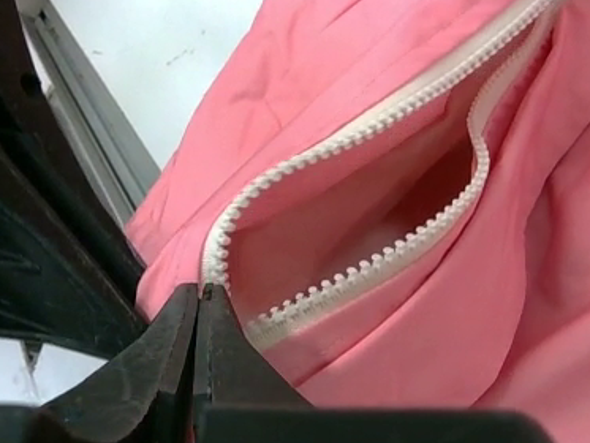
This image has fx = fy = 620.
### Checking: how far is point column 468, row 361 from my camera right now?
0.215 meters

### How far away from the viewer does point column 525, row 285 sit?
0.234 meters

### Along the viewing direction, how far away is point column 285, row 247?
0.181 meters

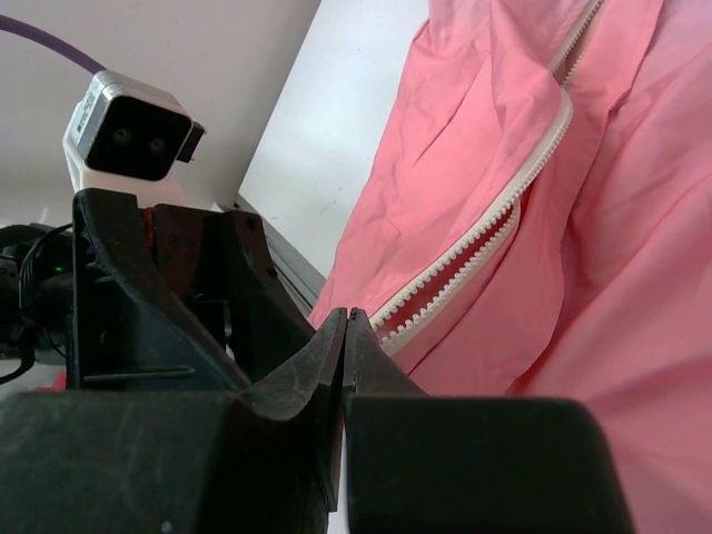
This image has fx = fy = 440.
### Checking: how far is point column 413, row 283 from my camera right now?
0.174 meters

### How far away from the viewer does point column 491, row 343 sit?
0.217 meters

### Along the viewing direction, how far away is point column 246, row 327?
0.219 meters

